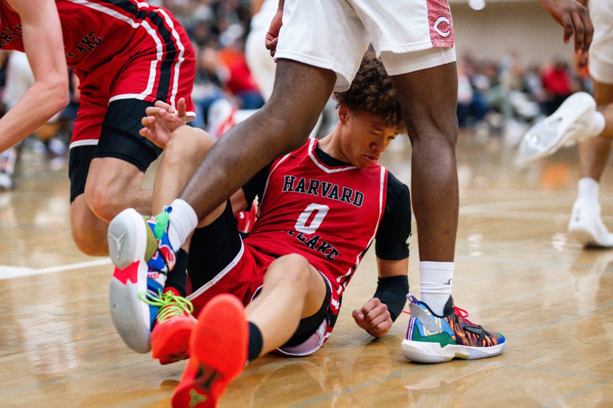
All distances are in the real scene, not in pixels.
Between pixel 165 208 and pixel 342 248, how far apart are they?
3.46 ft

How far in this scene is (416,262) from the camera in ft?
23.6

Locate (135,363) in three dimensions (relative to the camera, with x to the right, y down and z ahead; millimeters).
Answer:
(-466, 435, 4160)

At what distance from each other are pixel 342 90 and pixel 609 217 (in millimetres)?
5794

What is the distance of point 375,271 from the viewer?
22.4ft

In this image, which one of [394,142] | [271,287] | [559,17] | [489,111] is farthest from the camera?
[489,111]

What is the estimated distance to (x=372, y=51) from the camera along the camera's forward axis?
5168mm

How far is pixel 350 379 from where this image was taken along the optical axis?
3812mm

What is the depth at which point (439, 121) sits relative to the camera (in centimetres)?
416

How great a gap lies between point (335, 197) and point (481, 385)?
1109 mm

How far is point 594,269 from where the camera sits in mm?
6652

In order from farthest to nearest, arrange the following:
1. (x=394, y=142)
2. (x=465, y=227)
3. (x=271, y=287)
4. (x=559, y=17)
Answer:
1. (x=394, y=142)
2. (x=465, y=227)
3. (x=559, y=17)
4. (x=271, y=287)

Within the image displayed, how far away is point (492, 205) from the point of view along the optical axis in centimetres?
1122

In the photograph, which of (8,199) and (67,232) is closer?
(67,232)

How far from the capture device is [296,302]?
138 inches

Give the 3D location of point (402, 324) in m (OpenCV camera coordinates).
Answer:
(0.32, 0.40, 5.12)

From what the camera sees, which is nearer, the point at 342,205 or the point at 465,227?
the point at 342,205

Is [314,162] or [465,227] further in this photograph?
[465,227]

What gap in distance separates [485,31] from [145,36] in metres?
44.3

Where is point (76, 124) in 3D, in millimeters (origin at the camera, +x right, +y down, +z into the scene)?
(-900, -313, 5977)

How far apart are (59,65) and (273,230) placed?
83cm

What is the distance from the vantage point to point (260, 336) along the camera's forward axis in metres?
3.14

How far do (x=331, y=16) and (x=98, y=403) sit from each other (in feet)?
4.22
